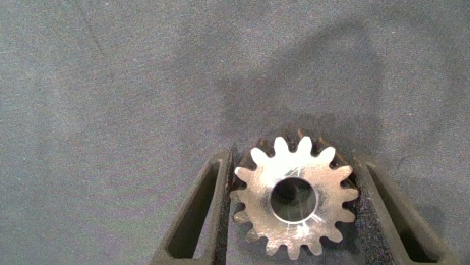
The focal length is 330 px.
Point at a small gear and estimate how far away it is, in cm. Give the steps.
Position in the image: (293, 197)
Opposite edges: (293, 152), (297, 258)
Size in pixels = sqrt((297 - 293)**2 + (258 - 152)**2) = 106 px
Actual size ~ 3.8 cm
Depth = focal length * actual size / size in pixels = 330 * 3.8 / 106 = 11.8 cm
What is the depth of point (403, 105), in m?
0.12
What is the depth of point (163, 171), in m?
0.14
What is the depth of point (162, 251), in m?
0.08
